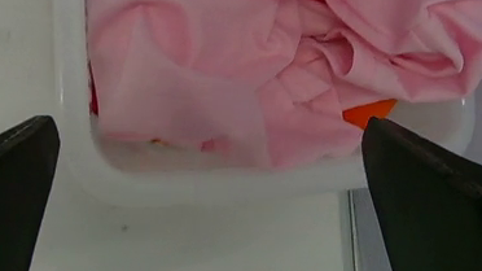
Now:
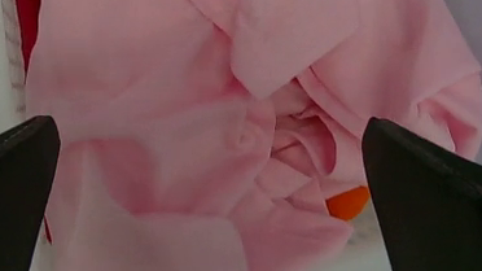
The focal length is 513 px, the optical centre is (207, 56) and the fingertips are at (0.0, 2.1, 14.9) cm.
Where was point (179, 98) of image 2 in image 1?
out of view
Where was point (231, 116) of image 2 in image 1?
[262, 9]
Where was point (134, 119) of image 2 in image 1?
out of view
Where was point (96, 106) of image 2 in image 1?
out of view
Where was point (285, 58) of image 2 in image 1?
out of view
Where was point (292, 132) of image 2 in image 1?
[315, 44]
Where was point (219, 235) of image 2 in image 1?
[244, 102]
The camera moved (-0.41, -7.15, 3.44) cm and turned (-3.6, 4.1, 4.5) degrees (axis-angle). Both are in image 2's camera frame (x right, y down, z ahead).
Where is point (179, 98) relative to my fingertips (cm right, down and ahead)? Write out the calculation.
Match in image 1: out of view, so can't triangulate
Estimated depth: about 22.9 cm
Right of the camera = (x - centre x) * depth / focal length = (179 - 207) * 22.9 / 513 = -1.2 cm
Down from the camera = (y - centre y) * depth / focal length = (98 - 56) * 22.9 / 513 = 1.9 cm
Offset = (right, down, depth) - fingertips = (-1.2, 1.9, 22.9) - (0.0, 2.1, 14.9) = (-1.2, -0.2, 8.0) cm
Would closing now pinch that exact spot? no
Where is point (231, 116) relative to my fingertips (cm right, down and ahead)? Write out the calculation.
Match in image 1: (262, 9)
Lens distortion: small
Corrected for the turn = (262, 9) rotated by (3.6, -4.1, -4.5) degrees = (220, -26)
Disparity in y = -26 - 116 = -142 px
Pixels from centre = -26 - 56 = -82 px
Depth = (focal length * move down - pixels from centre * move ahead) / disparity = (513 * (-7.15) - (-82) * 3.44) / (-142) = (-3667.95 - (-282.08)) / (-142) = -3385.87 / (-142) = 23.8 cm
Right of the camera = (x - centre x) * depth / focal length = (231 - 207) * 23.8 / 513 = 1.1 cm
Down from the camera = (y - centre y) * depth / focal length = (116 - 56) * 23.8 / 513 = 2.8 cm
Offset = (right, down, depth) - fingertips = (1.1, 2.8, 23.8) - (0.0, 2.1, 14.9) = (1.1, 0.7, 8.9) cm
Would closing now pinch that exact spot? no
